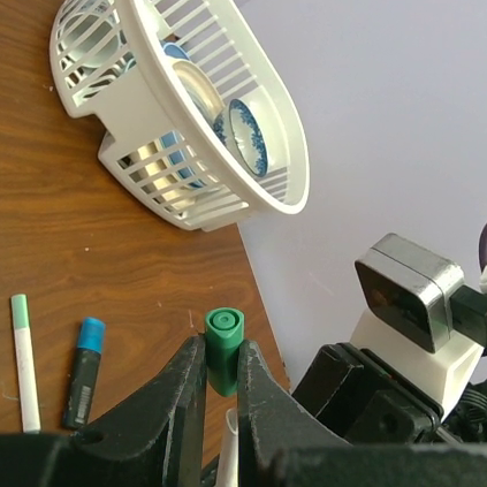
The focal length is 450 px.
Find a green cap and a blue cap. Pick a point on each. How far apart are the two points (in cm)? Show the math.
Green cap: at (225, 322), depth ≈ 13.5 cm
Blue cap: at (92, 328), depth ≈ 44.0 cm
Offset across the image ≈ 15.0 cm
Depth offset = 44.0 - 13.5 = 30.5 cm
Distance = sqrt(offset across the image^2 + depth offset^2) = sqrt(15.0^2 + 30.5^2) = 34.0 cm
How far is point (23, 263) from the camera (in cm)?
41.3
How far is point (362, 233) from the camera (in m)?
0.78
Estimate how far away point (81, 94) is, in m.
0.50
